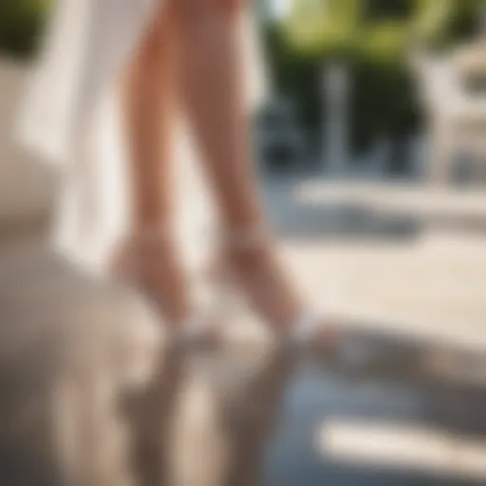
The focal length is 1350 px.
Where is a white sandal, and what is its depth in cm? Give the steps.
Location: (302, 325)
Opposite edges: (219, 239), (323, 347)
Apparent size = sqrt((323 - 219)^2 + (347 - 239)^2) = 150 px
Actual size: about 20.0 cm
Distance from the camera = focal length * actual size / apparent size = 1350 * 20.0 / 150 = 180.0 cm
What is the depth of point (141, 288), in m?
1.852
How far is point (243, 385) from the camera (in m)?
1.649
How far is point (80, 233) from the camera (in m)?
1.887
